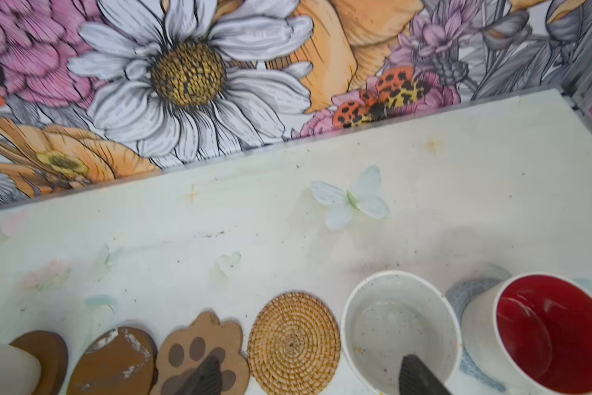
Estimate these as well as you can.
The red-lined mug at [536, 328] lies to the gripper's right.
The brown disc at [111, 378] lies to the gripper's left.
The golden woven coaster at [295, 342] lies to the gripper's left.
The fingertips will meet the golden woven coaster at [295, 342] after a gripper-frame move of 14 millimeters left, 168 millimeters down and 151 millimeters forward.
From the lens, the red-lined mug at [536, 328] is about 267 millimeters away.
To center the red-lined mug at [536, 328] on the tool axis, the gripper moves 230 millimeters right and 126 millimeters down.
